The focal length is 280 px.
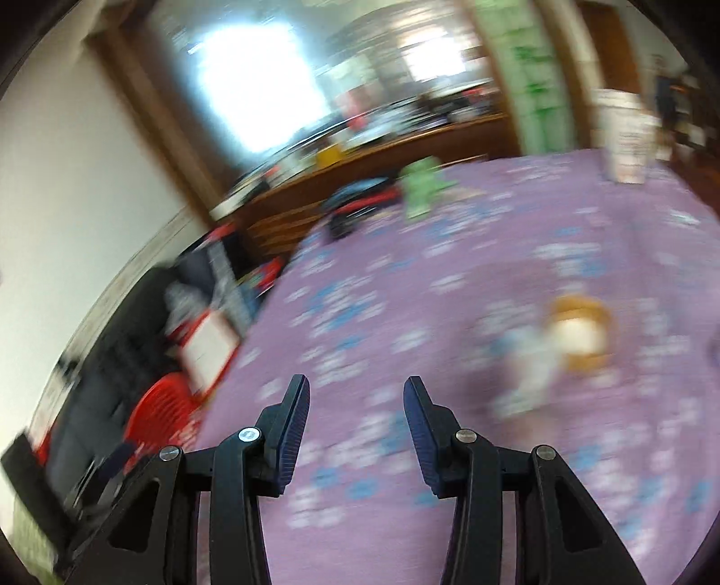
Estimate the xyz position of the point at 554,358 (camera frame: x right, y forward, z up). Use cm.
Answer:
(18.4, 20.3, -4.4)

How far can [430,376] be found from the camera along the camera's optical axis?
10.07 inches

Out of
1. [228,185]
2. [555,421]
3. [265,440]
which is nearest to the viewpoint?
[265,440]

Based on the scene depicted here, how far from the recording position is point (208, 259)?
3.527 ft

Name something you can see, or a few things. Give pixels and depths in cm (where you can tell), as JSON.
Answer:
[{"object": "red basket", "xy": [158, 414], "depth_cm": 42.2}, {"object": "white carton", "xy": [626, 135]}]

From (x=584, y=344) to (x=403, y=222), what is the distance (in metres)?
0.376

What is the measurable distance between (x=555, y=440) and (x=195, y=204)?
5.405 ft

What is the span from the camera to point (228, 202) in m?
1.035

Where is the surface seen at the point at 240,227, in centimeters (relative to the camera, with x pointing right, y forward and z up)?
(-55.3, 121.4, 40.2)

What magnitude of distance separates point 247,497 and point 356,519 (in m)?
0.188

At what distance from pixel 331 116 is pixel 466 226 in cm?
77.6

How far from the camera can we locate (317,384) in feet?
1.024

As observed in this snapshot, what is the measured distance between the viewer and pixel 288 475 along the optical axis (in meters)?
0.074

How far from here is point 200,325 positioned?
959mm

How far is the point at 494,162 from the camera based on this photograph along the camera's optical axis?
0.523 meters

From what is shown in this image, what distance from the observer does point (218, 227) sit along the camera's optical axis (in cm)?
138.1

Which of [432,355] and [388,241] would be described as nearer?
[432,355]

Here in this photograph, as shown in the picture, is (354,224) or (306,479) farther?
(354,224)
